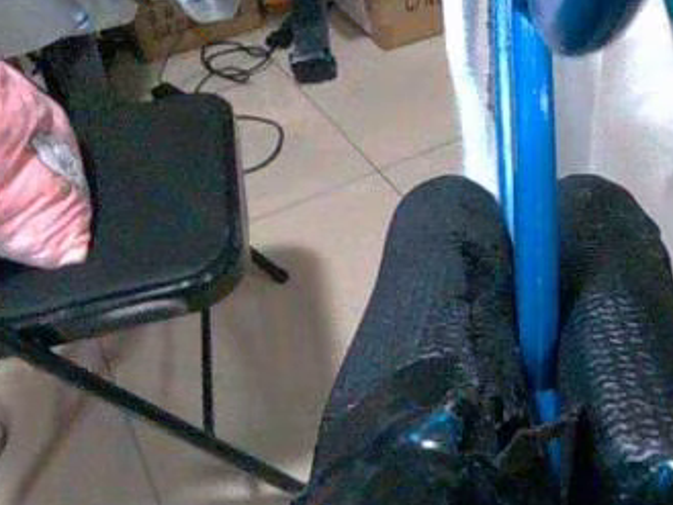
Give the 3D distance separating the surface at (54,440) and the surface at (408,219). About 124cm
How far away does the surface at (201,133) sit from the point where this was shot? About 104cm
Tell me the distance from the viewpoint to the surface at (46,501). About 116cm
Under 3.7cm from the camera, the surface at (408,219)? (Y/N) N
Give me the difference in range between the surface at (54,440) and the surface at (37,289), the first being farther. About 34cm
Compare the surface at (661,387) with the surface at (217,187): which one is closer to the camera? The surface at (661,387)
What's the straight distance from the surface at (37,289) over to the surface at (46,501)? About 39cm
